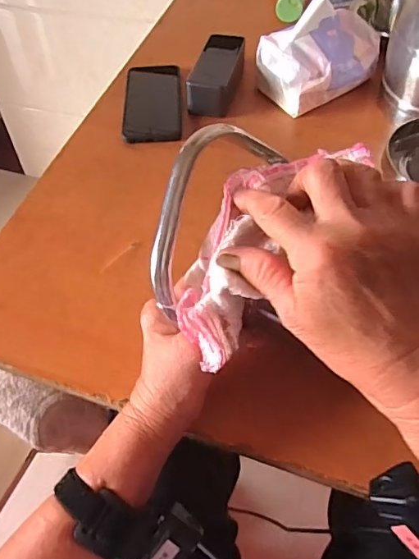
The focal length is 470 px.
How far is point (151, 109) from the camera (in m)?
0.656
